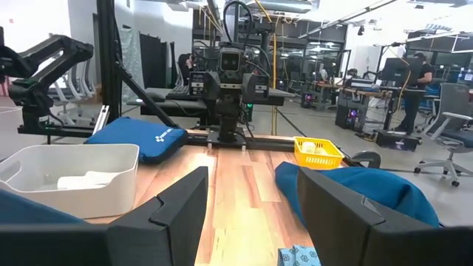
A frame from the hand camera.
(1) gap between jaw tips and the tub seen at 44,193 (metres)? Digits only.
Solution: 0.367
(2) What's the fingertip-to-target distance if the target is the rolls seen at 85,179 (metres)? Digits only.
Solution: 0.422
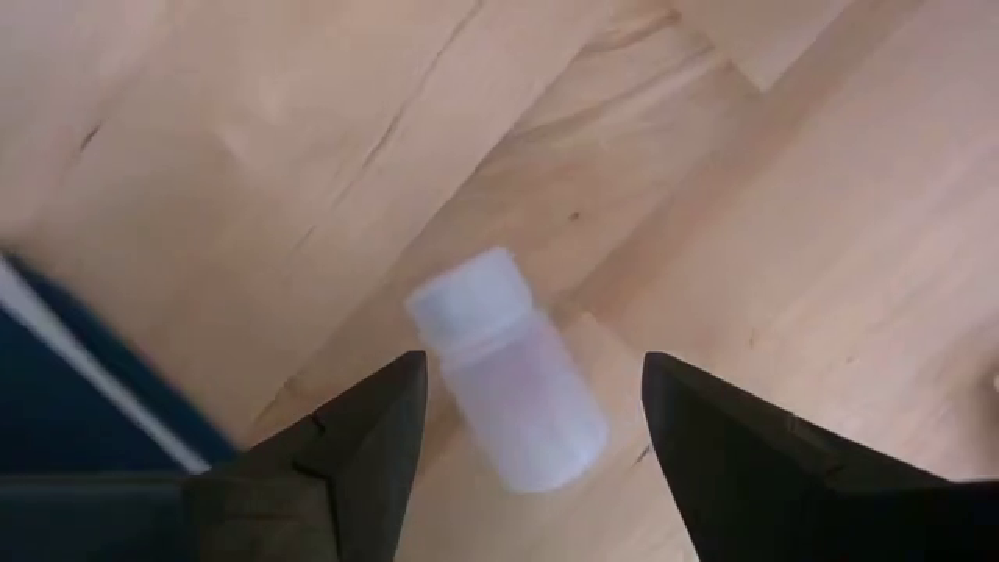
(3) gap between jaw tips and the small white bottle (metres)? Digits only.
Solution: 0.031
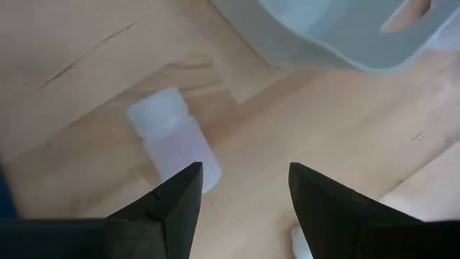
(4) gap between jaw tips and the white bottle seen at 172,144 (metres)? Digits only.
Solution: 0.058
